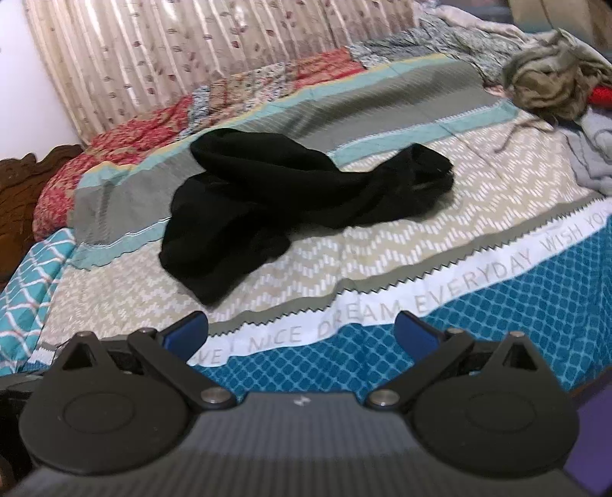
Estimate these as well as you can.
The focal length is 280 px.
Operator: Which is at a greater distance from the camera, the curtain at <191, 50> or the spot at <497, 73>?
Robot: For the curtain at <191, 50> versus the spot at <497, 73>, the deeper object is the curtain at <191, 50>.
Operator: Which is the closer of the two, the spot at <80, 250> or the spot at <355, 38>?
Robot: Out of the spot at <80, 250> and the spot at <355, 38>, closest to the camera is the spot at <80, 250>.
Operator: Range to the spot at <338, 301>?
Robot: From where the picture was taken, the spot at <338, 301> is about 27.4 centimeters away.
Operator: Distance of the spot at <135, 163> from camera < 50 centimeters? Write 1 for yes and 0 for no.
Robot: 0
